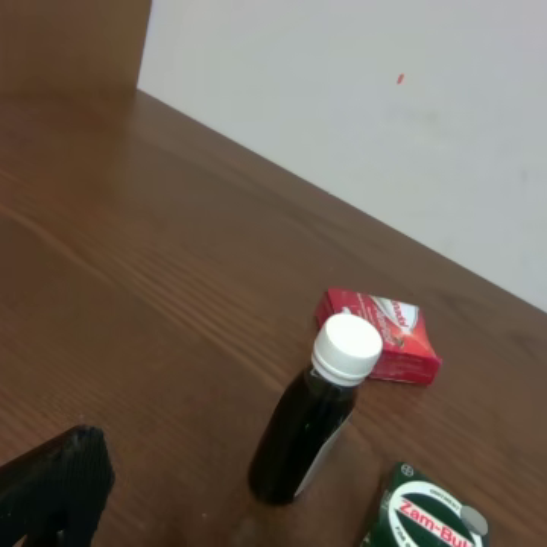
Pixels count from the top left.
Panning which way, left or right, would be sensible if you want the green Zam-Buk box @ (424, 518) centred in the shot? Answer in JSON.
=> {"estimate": "right"}
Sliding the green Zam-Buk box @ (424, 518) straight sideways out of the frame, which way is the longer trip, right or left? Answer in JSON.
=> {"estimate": "left"}
